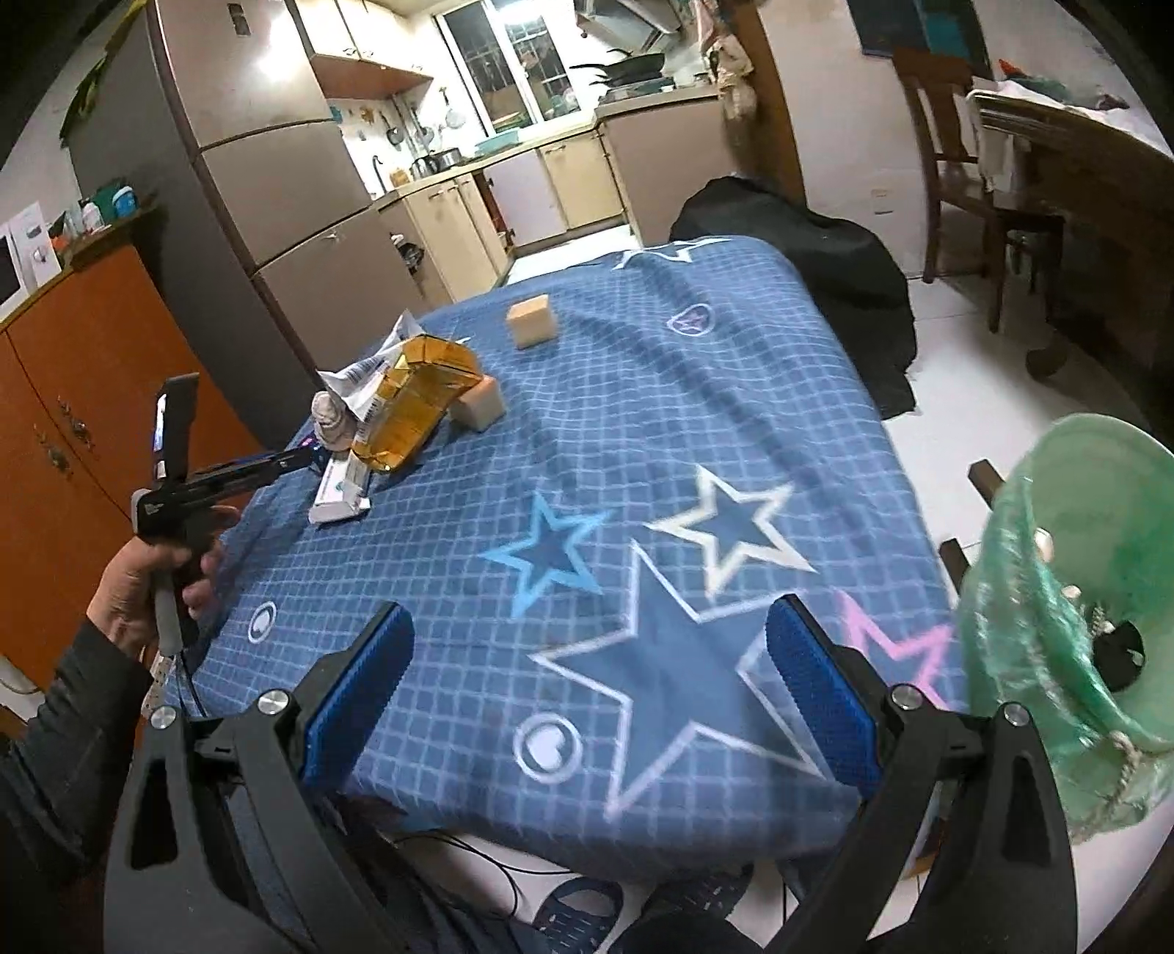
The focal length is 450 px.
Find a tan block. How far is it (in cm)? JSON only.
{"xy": [532, 323], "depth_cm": 38.3}
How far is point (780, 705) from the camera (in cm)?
13.7
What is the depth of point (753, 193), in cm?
117.9
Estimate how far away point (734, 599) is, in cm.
17.2
